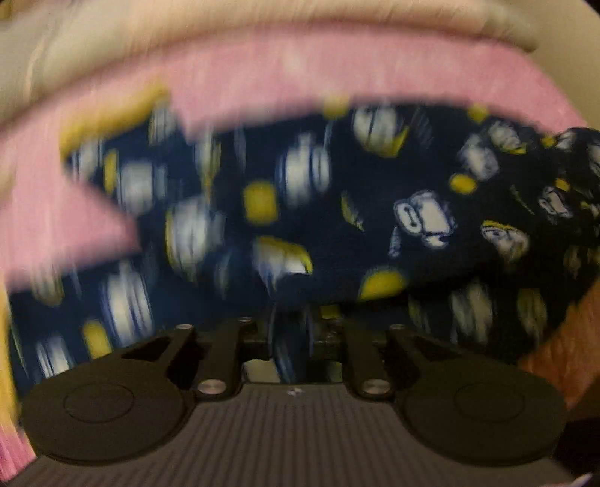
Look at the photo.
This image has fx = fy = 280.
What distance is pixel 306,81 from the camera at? 34.1cm, roughly.
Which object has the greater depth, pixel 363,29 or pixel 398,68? I think pixel 363,29.
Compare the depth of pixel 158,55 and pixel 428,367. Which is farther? Probably pixel 158,55.
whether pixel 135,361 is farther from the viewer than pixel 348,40 No
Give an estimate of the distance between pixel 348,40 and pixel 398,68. Roughly 11.5cm.
